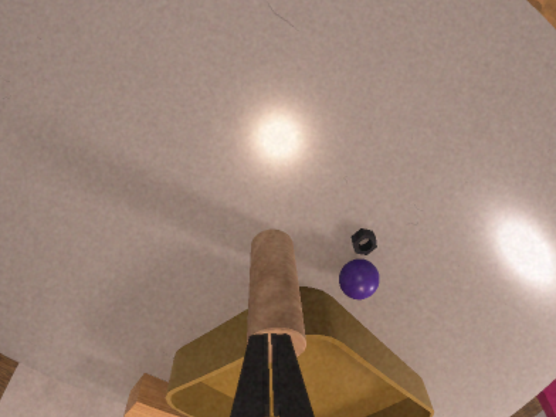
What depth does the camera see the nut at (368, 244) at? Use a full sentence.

The nut at (368, 244) has a depth from the camera of 0.23 m.

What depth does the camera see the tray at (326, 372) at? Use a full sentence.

The tray at (326, 372) has a depth from the camera of 0.30 m.

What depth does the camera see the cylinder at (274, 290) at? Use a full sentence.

The cylinder at (274, 290) has a depth from the camera of 0.17 m.

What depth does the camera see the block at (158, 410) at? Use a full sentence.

The block at (158, 410) has a depth from the camera of 0.28 m.

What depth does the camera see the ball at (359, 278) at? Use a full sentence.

The ball at (359, 278) has a depth from the camera of 0.21 m.

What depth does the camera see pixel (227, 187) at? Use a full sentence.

Pixel (227, 187) has a depth from the camera of 0.20 m.

